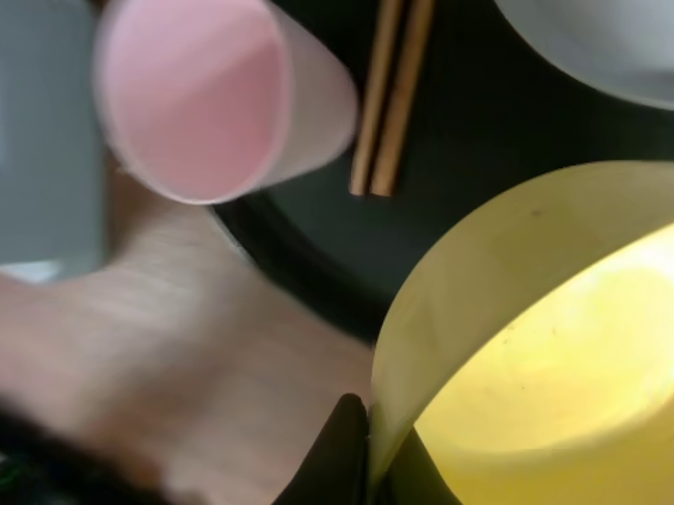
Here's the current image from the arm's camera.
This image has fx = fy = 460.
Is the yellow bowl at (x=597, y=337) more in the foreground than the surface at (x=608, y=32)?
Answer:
yes
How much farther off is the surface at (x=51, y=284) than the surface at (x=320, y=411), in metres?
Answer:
0.082m
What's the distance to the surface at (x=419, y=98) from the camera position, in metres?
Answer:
0.208m
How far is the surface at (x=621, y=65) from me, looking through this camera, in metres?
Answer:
0.169m
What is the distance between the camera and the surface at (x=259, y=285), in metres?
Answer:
0.273m
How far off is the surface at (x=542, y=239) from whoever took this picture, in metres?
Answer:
0.075m
